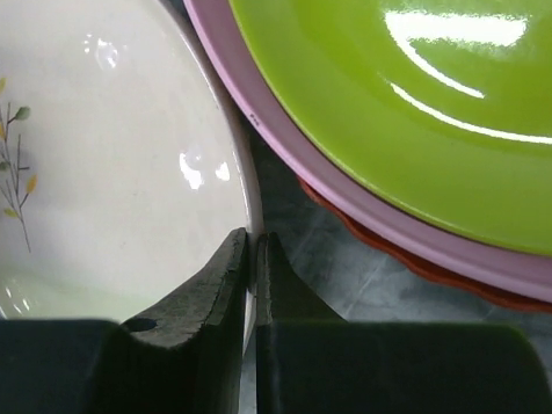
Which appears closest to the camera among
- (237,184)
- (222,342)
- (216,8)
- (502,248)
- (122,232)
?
(222,342)

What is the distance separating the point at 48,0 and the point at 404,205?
166mm

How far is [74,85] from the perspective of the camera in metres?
0.19

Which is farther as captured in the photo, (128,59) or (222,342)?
(128,59)

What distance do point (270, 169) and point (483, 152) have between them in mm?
93

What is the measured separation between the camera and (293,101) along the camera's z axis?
119 millimetres

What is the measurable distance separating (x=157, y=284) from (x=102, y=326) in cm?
17.0

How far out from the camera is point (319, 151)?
119mm

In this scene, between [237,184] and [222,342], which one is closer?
[222,342]

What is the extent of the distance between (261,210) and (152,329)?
0.274 feet

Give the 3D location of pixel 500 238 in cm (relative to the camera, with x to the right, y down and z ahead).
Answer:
(4.7, 0.6, 9.6)

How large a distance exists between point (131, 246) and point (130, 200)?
0.02m

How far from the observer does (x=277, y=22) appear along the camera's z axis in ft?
0.39

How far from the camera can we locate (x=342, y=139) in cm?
11.5

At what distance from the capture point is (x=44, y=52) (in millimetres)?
193

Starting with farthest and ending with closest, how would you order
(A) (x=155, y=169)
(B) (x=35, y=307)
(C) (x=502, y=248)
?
(B) (x=35, y=307) → (A) (x=155, y=169) → (C) (x=502, y=248)

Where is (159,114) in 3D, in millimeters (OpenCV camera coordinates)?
(-44, -35, 170)

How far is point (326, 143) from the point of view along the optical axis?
0.380 feet

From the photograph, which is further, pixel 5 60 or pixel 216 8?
pixel 5 60

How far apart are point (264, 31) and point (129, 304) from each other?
0.14 m

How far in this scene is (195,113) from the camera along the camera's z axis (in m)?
0.16

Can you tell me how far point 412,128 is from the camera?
0.362 ft

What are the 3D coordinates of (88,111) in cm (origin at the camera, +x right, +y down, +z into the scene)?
(-8.0, -4.1, 19.1)
